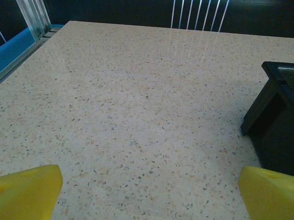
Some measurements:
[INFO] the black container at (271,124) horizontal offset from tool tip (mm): 116 to the right
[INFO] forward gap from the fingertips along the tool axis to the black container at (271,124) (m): 0.08
